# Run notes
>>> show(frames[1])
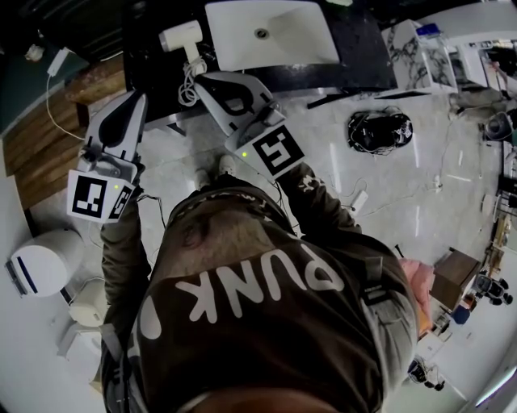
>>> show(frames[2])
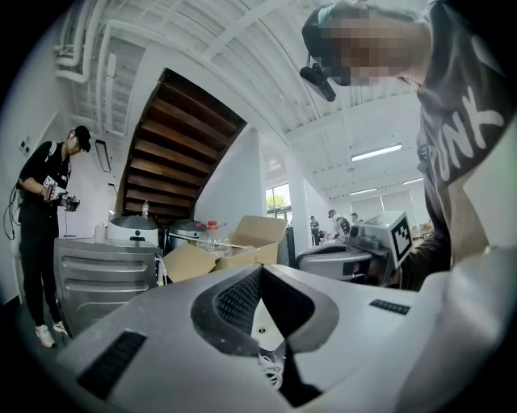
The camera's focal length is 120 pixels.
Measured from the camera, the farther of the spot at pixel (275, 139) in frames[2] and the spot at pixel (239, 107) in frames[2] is the spot at pixel (275, 139) in frames[2].
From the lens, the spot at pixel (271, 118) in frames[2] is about 1.5 meters away.
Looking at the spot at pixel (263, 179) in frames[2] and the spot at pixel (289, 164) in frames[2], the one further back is the spot at pixel (289, 164) in frames[2].
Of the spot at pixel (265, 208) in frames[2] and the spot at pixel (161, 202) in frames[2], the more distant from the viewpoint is the spot at pixel (161, 202) in frames[2].
